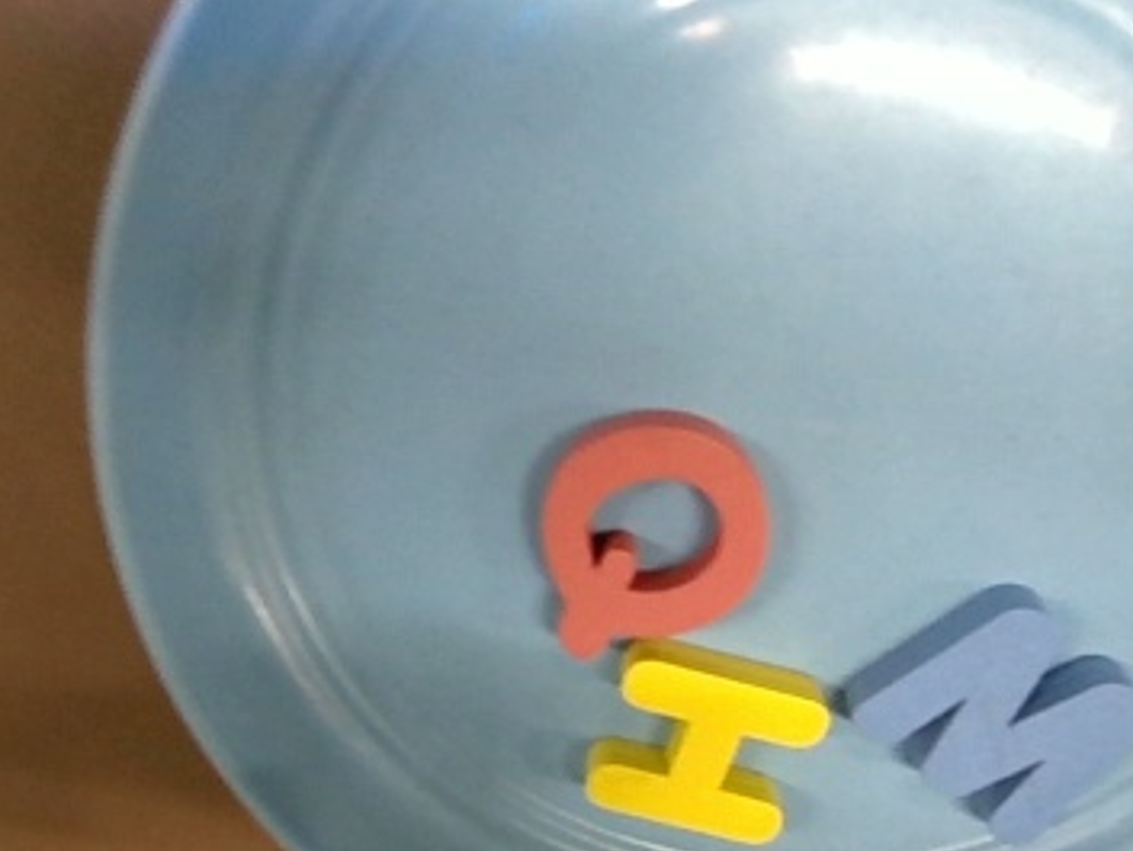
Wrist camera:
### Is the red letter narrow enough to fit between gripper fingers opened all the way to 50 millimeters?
yes

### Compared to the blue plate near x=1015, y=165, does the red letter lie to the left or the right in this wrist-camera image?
left

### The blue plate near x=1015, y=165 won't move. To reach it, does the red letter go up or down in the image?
up

